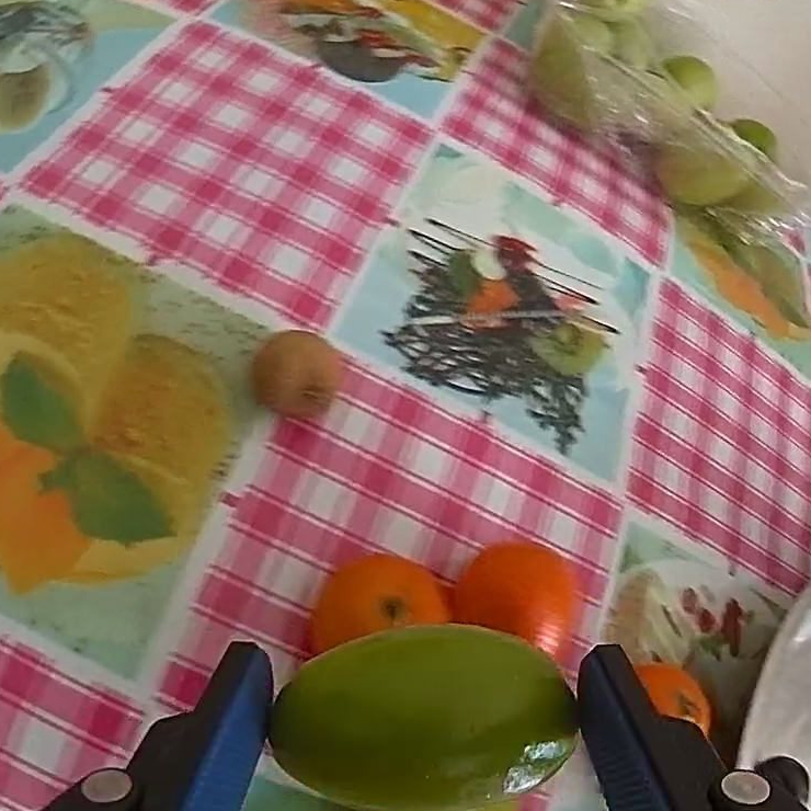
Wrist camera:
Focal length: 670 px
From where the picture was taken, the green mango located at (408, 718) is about 0.10 m away.
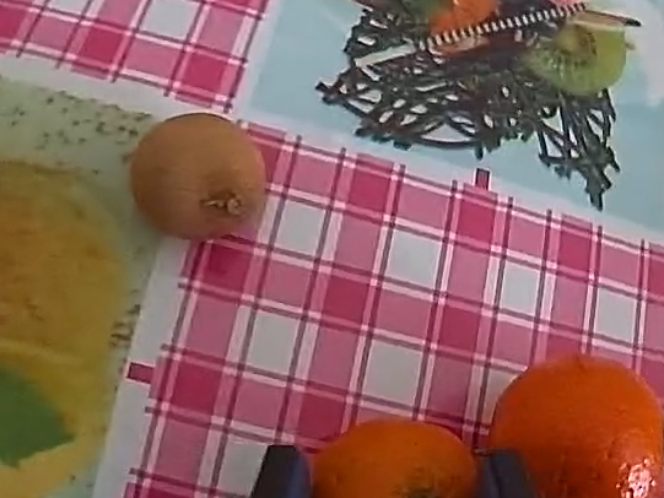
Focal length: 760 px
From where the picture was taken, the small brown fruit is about 0.14 m away.
